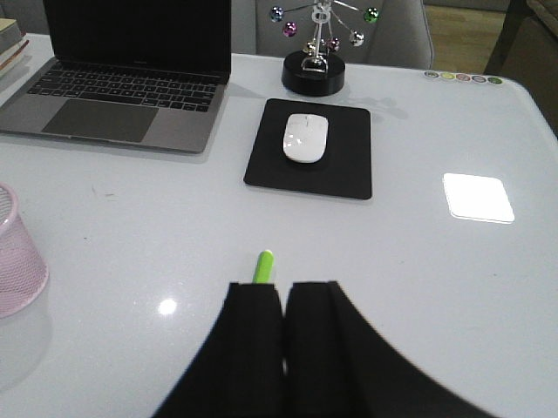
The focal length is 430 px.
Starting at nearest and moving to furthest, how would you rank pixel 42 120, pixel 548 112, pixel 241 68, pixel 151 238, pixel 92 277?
pixel 92 277, pixel 151 238, pixel 42 120, pixel 241 68, pixel 548 112

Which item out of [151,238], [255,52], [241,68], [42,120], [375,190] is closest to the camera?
[151,238]

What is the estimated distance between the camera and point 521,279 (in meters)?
0.458

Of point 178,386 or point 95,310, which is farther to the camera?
point 95,310

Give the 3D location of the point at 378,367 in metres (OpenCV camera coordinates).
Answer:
(0.019, 0.031, 0.079)

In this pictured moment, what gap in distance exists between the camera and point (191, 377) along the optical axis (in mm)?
79

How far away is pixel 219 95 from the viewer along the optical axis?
0.670 m

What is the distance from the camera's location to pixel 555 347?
40.4 centimetres

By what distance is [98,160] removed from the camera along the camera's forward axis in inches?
22.04

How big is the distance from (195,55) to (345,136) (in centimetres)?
28.6

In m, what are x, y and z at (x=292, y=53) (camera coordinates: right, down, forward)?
(0.027, -0.249, 0.735)

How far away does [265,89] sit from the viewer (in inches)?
27.89

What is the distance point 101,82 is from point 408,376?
70.4 cm

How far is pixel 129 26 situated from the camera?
69.0cm

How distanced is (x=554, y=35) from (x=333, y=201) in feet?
3.800

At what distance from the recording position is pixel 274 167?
56.4 cm

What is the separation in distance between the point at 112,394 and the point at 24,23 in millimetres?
1018

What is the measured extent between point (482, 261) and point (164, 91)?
19.77 inches

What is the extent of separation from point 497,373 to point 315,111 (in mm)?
425

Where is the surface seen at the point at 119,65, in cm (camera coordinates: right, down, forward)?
(-26.1, -22.2, 71.8)

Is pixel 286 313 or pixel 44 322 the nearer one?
pixel 286 313

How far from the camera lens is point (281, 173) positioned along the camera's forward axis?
1.825 feet

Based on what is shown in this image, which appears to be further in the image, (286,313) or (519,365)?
(519,365)
